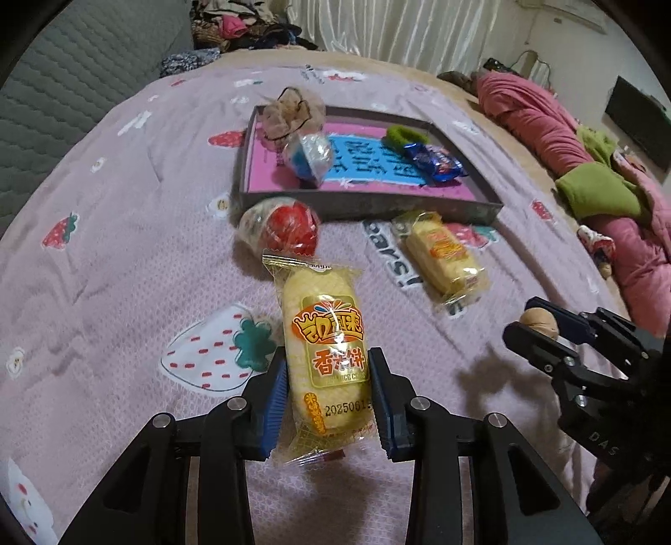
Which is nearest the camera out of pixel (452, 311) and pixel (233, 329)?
Pixel (233, 329) is closest.

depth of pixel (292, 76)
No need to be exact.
It's about 49 centimetres away.

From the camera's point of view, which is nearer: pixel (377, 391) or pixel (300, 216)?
Pixel (377, 391), by the look of it.

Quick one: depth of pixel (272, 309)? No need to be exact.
I'd say 17 centimetres.

